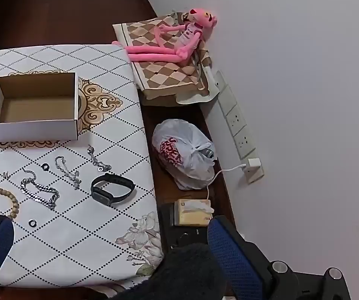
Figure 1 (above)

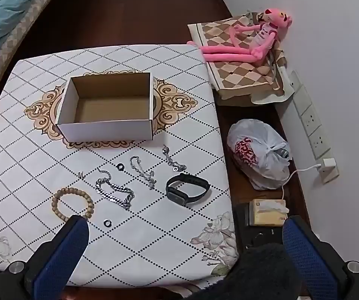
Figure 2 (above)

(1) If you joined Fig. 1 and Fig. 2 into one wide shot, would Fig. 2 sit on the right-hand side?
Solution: No.
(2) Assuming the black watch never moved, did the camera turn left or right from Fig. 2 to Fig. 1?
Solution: Right.
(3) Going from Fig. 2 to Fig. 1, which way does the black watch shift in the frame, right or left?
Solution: Left.
